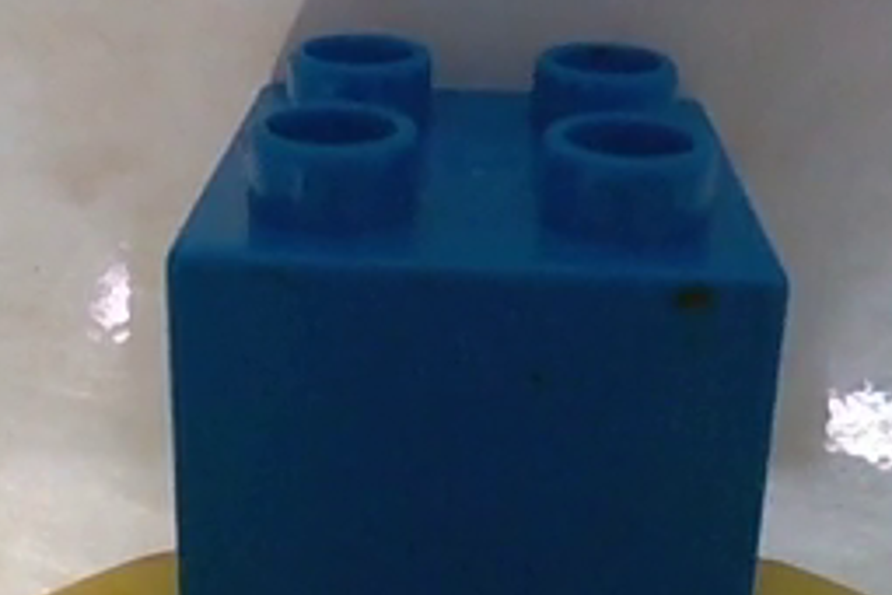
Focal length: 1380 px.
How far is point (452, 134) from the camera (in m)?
0.088
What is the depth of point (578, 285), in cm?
6.8
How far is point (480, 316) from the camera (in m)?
0.069
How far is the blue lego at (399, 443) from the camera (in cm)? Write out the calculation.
True size: about 3.0 cm
Edges: (175, 433), (762, 460)
Size in the image = sqrt((762 - 175)^2 + (460 - 433)^2) = 588 px
Depth = focal length * true size / size in the image = 1380 * 3.0 / 588 = 7.0 cm
